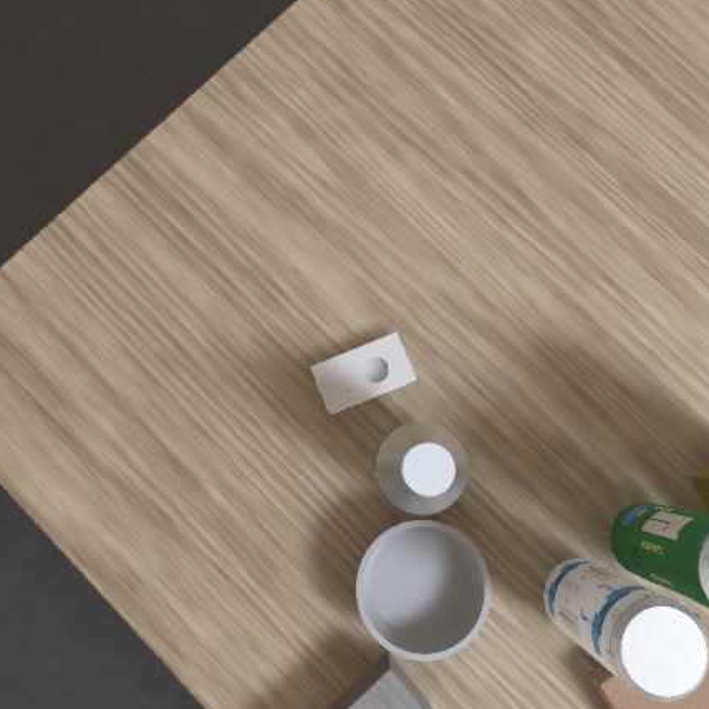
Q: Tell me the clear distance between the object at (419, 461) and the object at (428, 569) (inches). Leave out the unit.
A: 0.3
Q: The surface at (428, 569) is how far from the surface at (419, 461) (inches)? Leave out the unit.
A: 5.3
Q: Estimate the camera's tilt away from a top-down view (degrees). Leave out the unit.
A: 8
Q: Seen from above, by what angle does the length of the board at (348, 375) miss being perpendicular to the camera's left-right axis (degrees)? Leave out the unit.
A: 64
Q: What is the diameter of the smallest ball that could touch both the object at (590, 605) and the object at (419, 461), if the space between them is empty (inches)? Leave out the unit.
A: 3.8
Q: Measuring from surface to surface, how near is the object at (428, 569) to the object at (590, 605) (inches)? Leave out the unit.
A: 1.7
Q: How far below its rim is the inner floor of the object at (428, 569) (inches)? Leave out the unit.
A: 1.0
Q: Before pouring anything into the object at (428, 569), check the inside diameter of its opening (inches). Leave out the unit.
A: 3.3
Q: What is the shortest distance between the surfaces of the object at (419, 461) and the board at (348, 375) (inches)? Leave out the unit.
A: 1.1
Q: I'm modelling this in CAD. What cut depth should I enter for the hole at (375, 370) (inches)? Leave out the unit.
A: 0.3
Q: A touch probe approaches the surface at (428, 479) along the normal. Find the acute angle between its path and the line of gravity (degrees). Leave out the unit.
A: 0
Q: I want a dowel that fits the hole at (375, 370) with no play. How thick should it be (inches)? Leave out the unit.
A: 0.8
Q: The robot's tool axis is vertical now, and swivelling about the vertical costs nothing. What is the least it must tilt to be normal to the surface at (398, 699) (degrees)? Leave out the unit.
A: 0
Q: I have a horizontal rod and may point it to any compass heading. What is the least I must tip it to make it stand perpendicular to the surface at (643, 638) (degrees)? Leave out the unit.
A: 90
